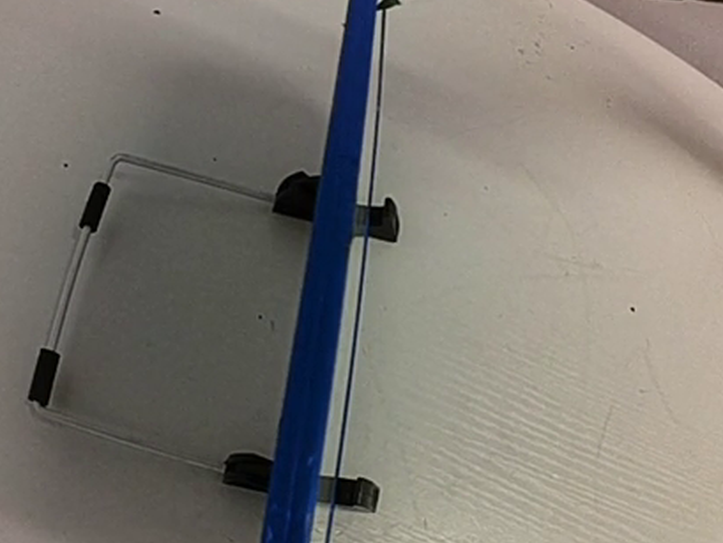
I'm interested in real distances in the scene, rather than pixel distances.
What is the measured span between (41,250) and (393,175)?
22.2 centimetres

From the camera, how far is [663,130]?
0.501m

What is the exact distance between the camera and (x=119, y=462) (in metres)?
0.263

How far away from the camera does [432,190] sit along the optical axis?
0.391 metres

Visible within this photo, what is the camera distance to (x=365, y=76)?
4.06 inches

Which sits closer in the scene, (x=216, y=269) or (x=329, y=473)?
(x=329, y=473)

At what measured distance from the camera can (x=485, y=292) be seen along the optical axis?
36.3 centimetres

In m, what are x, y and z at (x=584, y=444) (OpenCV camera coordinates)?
(0.133, 0.100, 0.330)

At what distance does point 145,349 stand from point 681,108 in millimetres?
531

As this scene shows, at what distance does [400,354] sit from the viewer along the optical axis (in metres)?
0.328

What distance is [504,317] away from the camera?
0.357 meters

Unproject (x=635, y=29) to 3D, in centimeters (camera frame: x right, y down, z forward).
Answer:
(31.8, -27.4, 60.6)

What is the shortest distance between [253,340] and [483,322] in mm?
135

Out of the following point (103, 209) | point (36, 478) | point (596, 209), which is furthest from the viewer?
point (596, 209)

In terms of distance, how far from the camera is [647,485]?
0.328m

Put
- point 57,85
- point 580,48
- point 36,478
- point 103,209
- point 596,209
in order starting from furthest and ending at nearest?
point 580,48
point 596,209
point 57,85
point 103,209
point 36,478

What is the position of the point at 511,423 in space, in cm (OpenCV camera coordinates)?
(8.6, 8.4, 32.5)

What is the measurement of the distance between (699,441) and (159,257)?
1.189 ft

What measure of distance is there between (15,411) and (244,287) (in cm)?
14.0

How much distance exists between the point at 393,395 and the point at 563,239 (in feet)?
0.565

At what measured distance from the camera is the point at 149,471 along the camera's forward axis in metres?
0.265

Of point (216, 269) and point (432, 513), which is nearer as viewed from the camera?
point (432, 513)

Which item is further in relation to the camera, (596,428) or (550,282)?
(550,282)
